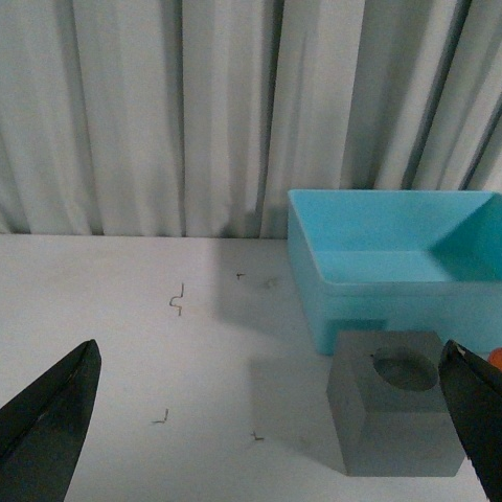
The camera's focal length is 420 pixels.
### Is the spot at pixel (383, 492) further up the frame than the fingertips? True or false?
false

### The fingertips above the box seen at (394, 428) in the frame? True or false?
true

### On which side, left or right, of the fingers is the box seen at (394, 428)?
right

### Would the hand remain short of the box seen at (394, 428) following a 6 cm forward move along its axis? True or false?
true

